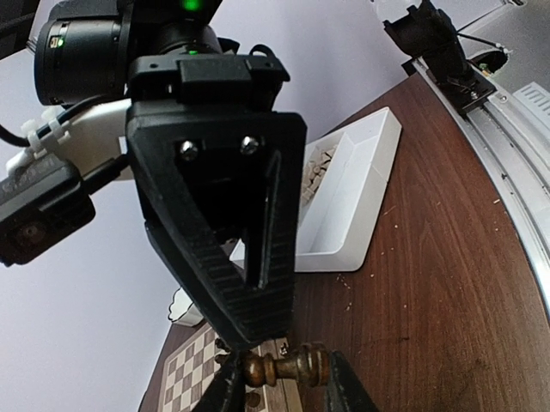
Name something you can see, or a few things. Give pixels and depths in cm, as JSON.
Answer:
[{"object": "worktop", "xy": [430, 258], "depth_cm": 25.3}]

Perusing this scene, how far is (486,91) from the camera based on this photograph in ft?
0.984

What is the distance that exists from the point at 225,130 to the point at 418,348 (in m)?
0.222

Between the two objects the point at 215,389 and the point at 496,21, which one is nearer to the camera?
the point at 215,389

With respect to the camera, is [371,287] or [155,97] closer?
[155,97]

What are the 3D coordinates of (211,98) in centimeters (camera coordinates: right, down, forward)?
(-2.5, -4.1, 9.5)

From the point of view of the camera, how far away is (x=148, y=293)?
0.666 meters

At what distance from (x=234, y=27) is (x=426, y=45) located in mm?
437

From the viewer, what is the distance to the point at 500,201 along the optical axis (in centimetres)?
22.2

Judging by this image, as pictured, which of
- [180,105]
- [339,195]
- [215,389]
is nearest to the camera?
[215,389]

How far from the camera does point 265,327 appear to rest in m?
0.082

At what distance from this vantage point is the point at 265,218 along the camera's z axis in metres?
0.100

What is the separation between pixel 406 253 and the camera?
0.281m

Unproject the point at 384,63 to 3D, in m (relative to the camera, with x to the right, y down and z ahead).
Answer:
(0.232, -0.345, 0.572)

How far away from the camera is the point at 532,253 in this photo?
170mm

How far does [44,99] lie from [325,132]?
26.05 inches

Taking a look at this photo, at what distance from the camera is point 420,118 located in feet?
1.328

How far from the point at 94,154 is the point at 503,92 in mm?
439
